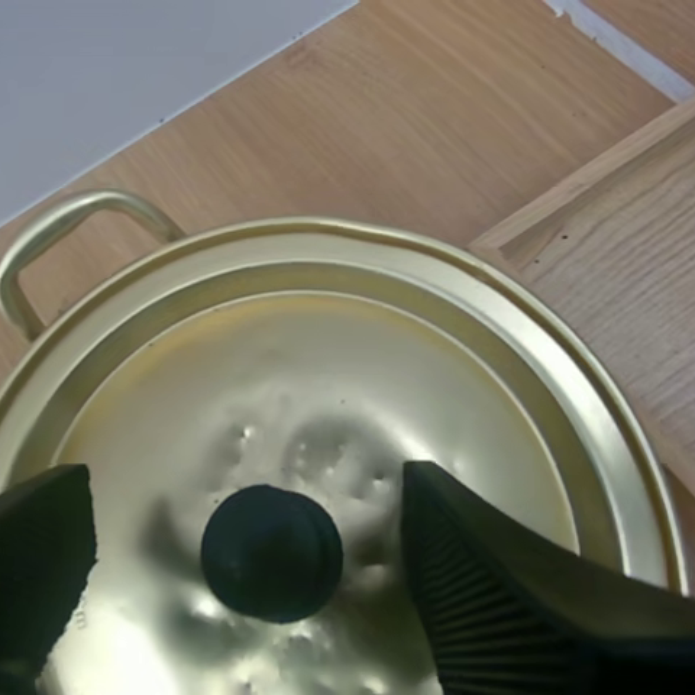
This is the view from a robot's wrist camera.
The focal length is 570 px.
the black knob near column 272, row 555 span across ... 3.0 centimetres.
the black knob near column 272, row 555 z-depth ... 10.5 centimetres.
